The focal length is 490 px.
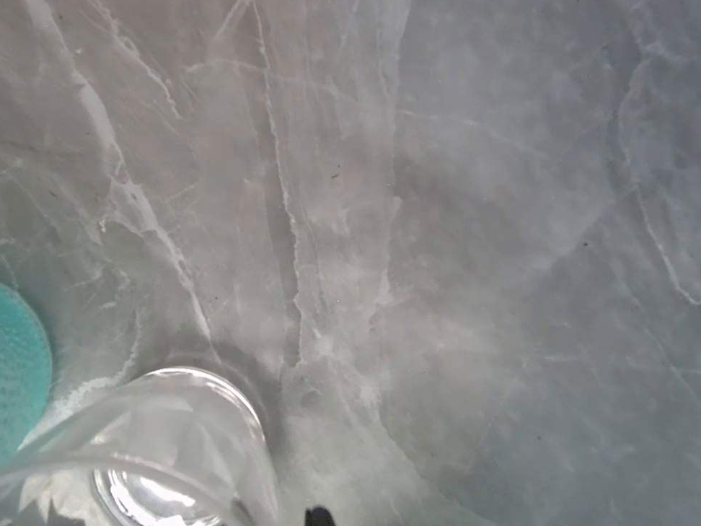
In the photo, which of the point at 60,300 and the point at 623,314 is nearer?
the point at 60,300

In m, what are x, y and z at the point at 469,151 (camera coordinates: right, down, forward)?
(0.036, -0.033, 0.159)

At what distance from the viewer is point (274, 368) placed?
0.157 meters

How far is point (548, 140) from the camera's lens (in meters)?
0.162

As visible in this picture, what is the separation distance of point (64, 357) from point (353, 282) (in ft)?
0.315

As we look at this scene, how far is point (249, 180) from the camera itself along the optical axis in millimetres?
150

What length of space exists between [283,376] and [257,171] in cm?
6.2

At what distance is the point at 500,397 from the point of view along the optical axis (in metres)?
0.168

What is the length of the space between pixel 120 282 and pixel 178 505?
0.070 m

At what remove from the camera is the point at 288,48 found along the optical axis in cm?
14.7

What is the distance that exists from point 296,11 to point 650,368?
0.156 meters

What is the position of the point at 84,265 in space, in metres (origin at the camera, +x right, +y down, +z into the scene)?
(-0.085, 0.001, 0.145)

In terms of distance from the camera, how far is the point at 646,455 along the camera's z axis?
0.582 ft

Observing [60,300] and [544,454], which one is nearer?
[60,300]

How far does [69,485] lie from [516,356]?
0.148 meters

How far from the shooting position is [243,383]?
156mm

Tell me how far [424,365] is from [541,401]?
4.1 cm

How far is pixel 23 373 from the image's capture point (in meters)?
0.130

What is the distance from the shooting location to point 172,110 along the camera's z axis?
144 mm

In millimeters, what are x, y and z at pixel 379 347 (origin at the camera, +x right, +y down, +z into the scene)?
(8, 26, 161)

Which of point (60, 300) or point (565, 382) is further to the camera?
point (565, 382)
